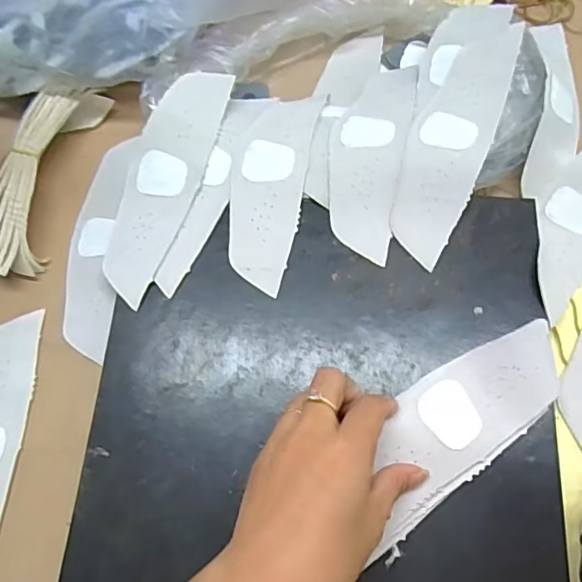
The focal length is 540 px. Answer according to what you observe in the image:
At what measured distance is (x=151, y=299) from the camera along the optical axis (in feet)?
1.269

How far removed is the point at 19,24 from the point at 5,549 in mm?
399

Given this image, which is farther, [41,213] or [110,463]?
[41,213]

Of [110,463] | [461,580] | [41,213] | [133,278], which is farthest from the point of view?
[41,213]

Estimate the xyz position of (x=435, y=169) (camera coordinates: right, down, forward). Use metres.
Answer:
(0.103, -0.087, 0.386)

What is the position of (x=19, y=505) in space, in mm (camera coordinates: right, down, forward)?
(-183, 144, 364)

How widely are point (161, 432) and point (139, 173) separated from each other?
19.5cm

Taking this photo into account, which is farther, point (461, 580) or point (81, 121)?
point (81, 121)

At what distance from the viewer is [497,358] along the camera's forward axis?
0.332 meters

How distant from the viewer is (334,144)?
40.4 cm

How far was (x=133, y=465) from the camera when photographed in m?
0.348

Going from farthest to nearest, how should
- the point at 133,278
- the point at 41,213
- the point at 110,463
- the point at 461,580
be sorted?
the point at 41,213, the point at 133,278, the point at 110,463, the point at 461,580

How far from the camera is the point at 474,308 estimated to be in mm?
368

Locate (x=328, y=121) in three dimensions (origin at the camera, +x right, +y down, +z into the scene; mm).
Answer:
(29, -130, 415)

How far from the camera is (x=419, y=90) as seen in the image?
424mm

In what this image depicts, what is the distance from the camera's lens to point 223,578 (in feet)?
0.821

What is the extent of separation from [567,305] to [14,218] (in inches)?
16.13

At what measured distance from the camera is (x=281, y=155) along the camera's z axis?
0.408 m

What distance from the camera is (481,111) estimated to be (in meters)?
0.395

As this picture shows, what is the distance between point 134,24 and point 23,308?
25.6cm

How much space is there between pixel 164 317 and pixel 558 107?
337mm

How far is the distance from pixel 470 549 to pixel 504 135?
28.1cm

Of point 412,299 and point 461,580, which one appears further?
point 412,299
